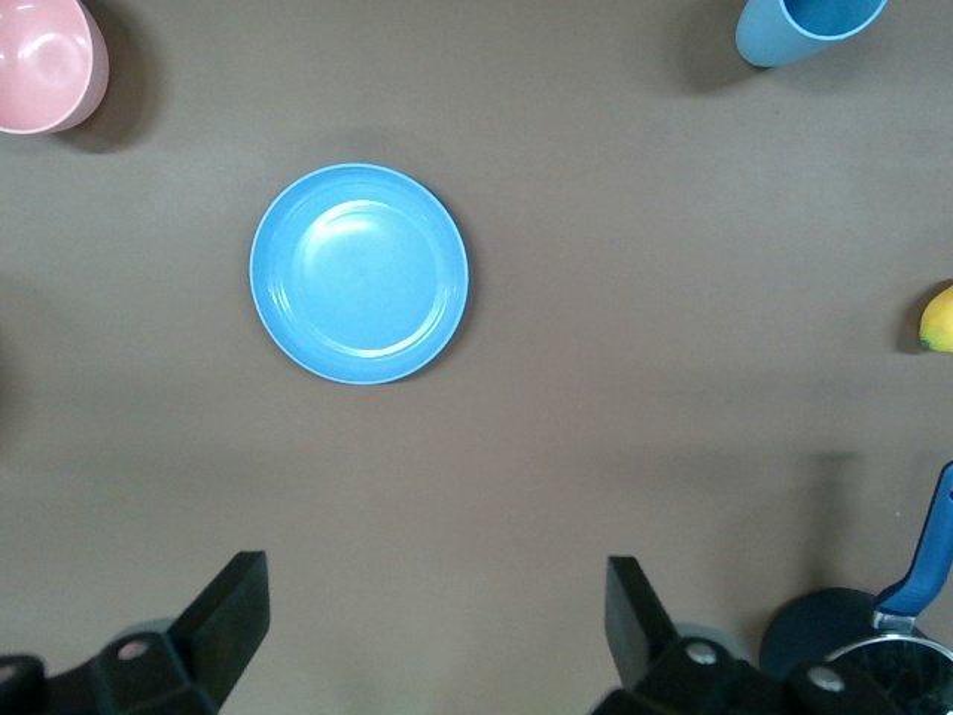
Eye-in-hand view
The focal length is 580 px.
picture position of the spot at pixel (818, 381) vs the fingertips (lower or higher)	Higher.
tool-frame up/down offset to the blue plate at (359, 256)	0.112 m up.
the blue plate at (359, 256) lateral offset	0.098 m to the left.
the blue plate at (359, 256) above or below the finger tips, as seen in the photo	Above.
